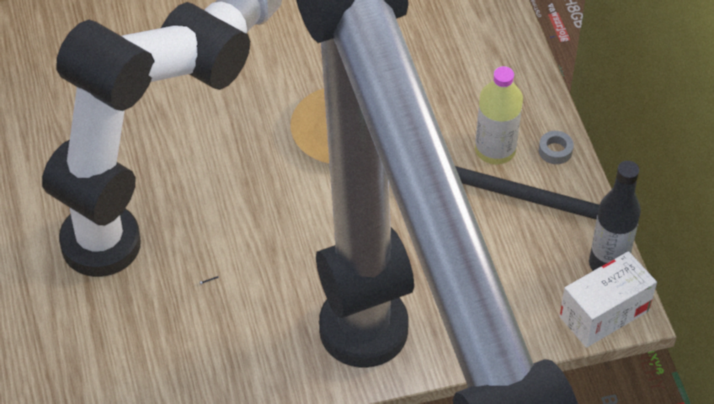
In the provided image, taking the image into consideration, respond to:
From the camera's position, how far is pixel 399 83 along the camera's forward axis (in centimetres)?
195.4

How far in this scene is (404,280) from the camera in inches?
93.76

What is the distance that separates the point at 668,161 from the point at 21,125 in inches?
44.77

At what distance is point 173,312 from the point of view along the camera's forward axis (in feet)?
8.371

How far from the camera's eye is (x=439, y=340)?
252.5cm

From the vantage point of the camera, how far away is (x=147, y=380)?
248.1 centimetres

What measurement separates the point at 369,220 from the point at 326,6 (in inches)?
15.49

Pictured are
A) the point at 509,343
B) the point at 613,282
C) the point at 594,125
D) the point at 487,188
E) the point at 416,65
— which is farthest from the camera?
the point at 594,125

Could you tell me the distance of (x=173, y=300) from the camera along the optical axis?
256.4 centimetres

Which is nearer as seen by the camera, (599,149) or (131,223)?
(131,223)

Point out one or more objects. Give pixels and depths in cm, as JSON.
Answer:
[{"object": "bottle", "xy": [616, 218], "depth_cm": 247.8}]

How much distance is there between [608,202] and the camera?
247.8 centimetres

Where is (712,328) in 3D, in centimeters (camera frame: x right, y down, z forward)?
(62.4, 22.2, 301.5)

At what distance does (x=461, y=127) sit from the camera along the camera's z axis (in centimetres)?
276.8

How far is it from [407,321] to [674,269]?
82.4 centimetres

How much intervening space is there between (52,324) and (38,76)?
1.608ft

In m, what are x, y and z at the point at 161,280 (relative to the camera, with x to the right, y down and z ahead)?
(-0.294, 0.118, 2.586)

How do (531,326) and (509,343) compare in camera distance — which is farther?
(531,326)
